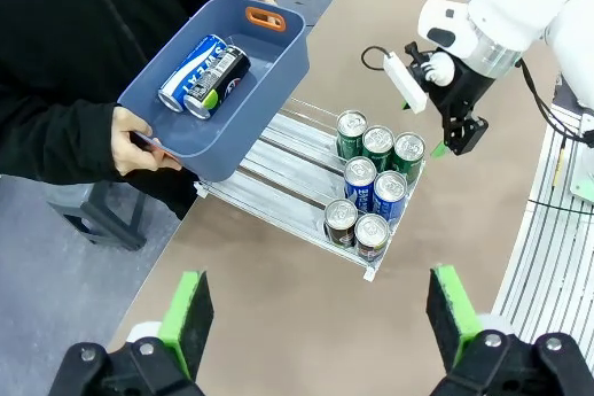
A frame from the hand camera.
**Question:** Which direction, left or right from the camera's perspective, does the blue can at (172, 93) travel if someone pushes it directly toward the orange handle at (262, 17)?
**Answer:** right

**Question:** Which half of the photo could be discarded by mistake without losing the blue can at (172, 93), right or left?
**Answer:** right

